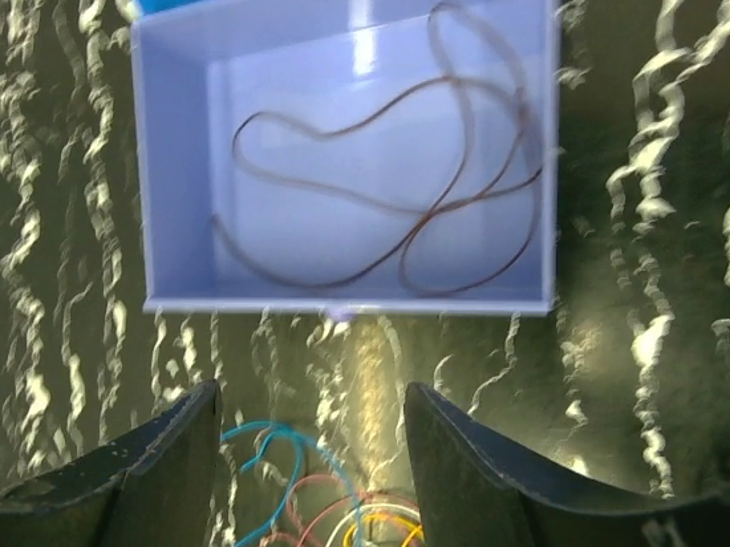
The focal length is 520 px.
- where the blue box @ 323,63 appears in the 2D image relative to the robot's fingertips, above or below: Above.
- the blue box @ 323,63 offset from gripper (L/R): Right by 6 millimeters.
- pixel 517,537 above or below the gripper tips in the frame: Below.
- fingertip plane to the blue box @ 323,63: 253 millimeters.
